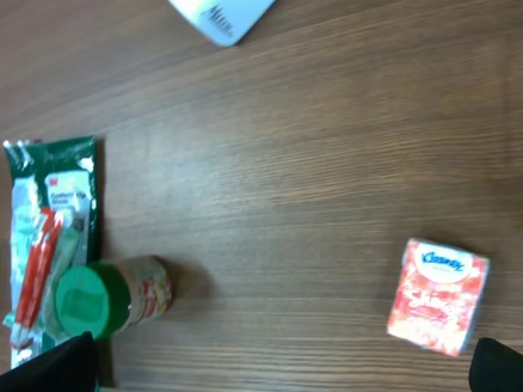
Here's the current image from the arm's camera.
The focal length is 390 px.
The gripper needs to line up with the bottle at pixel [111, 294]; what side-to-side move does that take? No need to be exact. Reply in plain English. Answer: In the left-right direction, the bottle at pixel [111, 294] is displaced from the claw by 14 centimeters to the left.
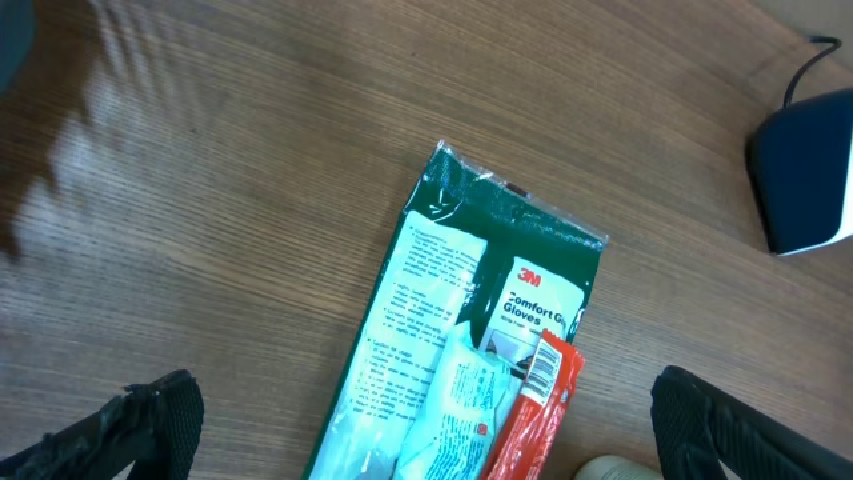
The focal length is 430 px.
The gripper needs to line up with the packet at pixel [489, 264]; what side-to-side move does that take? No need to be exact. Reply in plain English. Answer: In the left-right direction, the packet at pixel [489, 264] is displaced from the claw by 4 centimeters to the right.
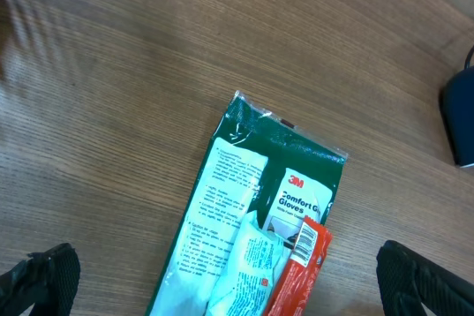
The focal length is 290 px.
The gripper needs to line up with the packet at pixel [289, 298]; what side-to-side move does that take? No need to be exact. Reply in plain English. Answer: In the left-right direction, the packet at pixel [289, 298] is displaced from the claw by 5 centimeters to the right.
